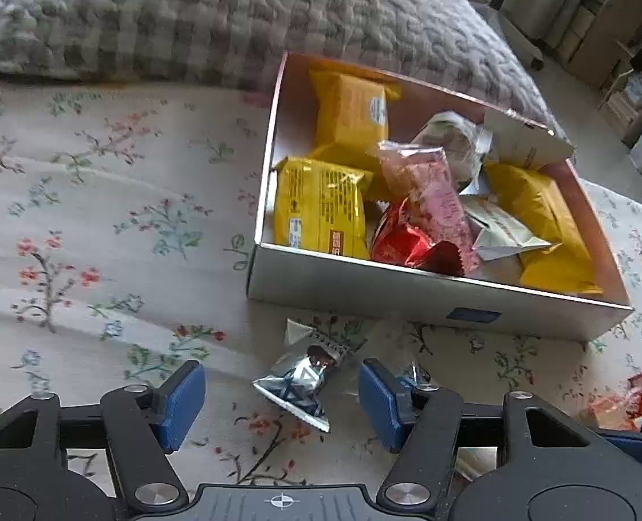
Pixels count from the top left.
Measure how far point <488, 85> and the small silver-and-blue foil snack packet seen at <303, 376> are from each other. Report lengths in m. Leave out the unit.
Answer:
0.308
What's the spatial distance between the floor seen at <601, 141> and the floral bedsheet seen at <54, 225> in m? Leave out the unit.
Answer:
1.748
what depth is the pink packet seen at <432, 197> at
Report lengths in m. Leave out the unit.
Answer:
0.234
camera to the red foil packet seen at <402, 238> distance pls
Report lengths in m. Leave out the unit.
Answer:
0.216
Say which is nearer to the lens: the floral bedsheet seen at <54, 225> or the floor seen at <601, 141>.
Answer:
floral bedsheet
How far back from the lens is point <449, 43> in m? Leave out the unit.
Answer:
0.338
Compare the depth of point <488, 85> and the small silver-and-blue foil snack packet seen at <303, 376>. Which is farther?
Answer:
point <488, 85>
